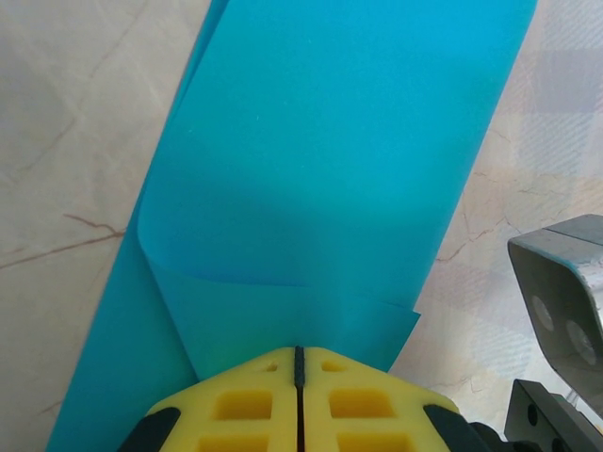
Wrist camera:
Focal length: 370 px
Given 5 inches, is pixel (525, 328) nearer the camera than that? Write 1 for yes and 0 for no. 0
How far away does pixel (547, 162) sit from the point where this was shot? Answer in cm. ~19.5 centimetres
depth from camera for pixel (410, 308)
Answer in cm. ~12.5 centimetres
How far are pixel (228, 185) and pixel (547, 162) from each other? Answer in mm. ~195 millimetres
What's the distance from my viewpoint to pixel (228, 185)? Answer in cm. ~7.0 centimetres
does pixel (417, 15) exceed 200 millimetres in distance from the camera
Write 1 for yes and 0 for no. 0
